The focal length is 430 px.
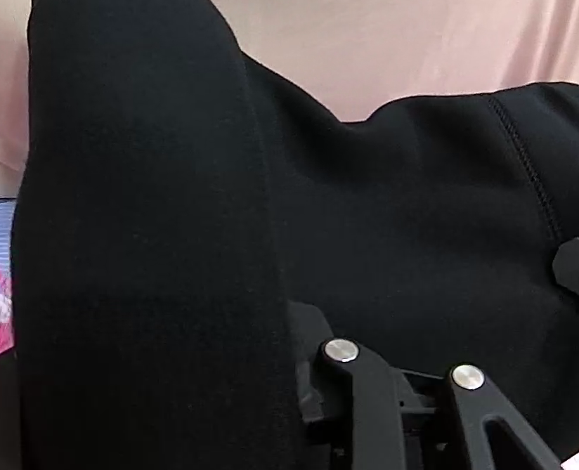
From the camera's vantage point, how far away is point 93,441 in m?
0.06

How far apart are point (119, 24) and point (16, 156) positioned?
309 millimetres

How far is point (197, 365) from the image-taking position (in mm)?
73

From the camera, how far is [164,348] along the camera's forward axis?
0.07 meters

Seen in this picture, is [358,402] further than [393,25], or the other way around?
[393,25]

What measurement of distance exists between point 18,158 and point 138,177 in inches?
13.52

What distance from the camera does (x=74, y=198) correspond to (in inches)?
3.15

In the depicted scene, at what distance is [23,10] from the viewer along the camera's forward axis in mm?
204

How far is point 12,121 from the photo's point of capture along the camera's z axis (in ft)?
0.96

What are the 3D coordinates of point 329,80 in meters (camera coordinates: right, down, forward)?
(0.037, -0.126, 0.344)

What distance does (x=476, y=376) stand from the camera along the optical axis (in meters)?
0.09

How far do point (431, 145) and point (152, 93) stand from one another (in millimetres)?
145

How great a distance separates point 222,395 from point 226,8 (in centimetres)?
26.1

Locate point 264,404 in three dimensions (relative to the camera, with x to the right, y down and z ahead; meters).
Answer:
(-0.003, 0.032, 0.077)

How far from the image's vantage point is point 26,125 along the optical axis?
301 mm

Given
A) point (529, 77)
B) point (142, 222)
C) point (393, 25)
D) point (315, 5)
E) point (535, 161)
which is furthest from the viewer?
point (529, 77)

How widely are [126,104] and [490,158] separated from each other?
0.18 metres

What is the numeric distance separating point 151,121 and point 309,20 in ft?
0.78

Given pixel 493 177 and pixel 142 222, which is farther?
pixel 493 177

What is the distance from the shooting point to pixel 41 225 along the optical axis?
7.8 cm

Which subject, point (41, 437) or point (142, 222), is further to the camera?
point (142, 222)

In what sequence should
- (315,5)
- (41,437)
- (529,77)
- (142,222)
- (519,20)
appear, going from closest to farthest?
(41,437), (142,222), (315,5), (519,20), (529,77)

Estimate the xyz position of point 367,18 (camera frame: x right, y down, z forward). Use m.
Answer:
(0.069, -0.165, 0.307)
